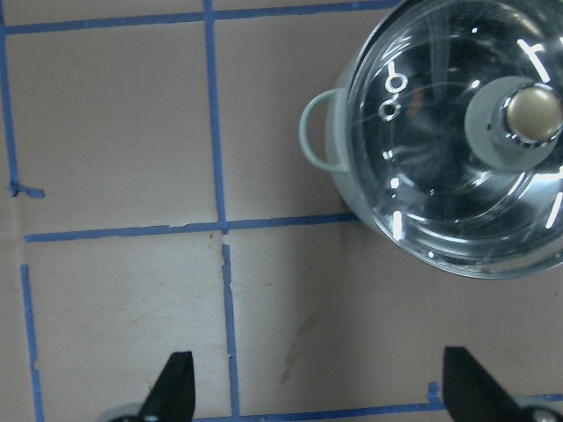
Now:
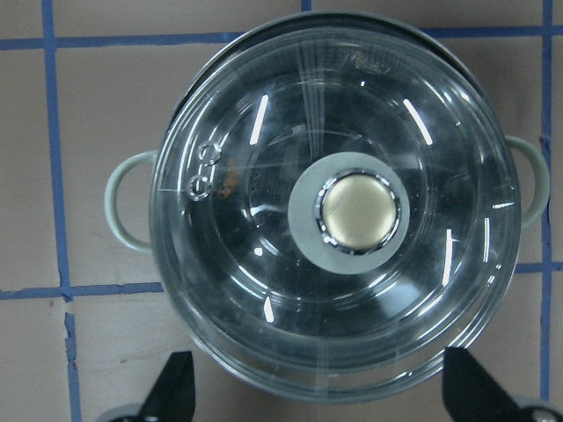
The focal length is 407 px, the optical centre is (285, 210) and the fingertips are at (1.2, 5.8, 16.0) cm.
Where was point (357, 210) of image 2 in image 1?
[536, 111]
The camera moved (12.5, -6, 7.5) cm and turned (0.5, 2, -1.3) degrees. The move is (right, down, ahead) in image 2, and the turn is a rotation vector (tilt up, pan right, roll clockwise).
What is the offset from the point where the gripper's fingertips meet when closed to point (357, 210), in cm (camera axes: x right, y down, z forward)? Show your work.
Same point in image 1: (536, 111)
Lens distortion: small
Without the rotation = (536, 111) rotated by (-0.5, -2, 1.3) degrees = (518, 122)
Shift in x = 518 - 357 = 161 px
Pixels from centre = 518 - 285 = 233 px
Depth = (focal length × move right - pixels from centre × move ahead) / shift = (407 × 12.5 - 233 × 7.5) / 161 = (5087.5 - 1747.5) / 161 = 3340 / 161 = 20.7 cm
Right of the camera = (x - centre x) × depth / focal length = (357 - 285) × 20.7 / 407 = 3.7 cm
Down from the camera = (y - centre y) × depth / focal length = (210 - 210) × 20.7 / 407 = 0.0 cm
Offset = (right, down, depth) - fingertips = (3.7, 0.0, 20.7) - (1.2, 5.8, 16.0) = (2.5, -5.8, 4.7) cm
Between the fingers? no
